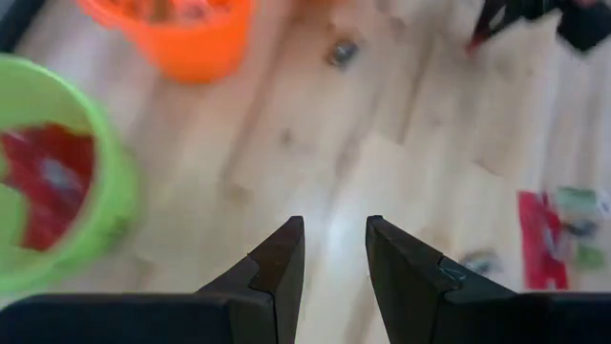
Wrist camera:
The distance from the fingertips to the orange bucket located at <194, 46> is 209 mm.
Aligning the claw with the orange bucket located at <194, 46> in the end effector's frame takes 102 mm to the left and 68 mm up.
